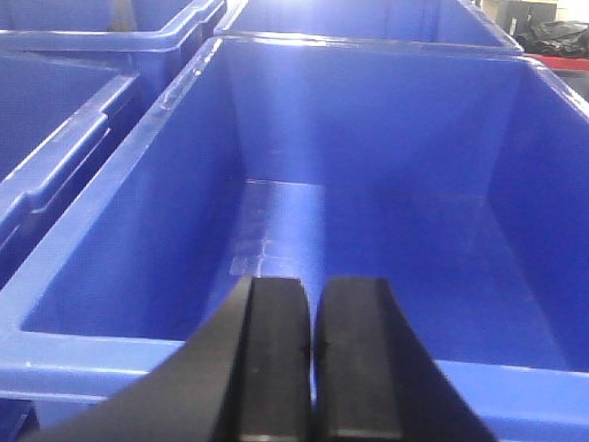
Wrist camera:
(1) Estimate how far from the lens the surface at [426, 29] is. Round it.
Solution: About 97 centimeters
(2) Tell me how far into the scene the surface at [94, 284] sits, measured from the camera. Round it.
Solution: About 28 centimeters
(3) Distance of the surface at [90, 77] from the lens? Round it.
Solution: About 48 centimeters
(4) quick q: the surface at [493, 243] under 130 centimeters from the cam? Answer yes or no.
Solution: Yes
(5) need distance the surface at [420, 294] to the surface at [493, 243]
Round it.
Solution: About 12 centimeters
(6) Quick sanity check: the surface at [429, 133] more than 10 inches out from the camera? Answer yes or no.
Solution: Yes
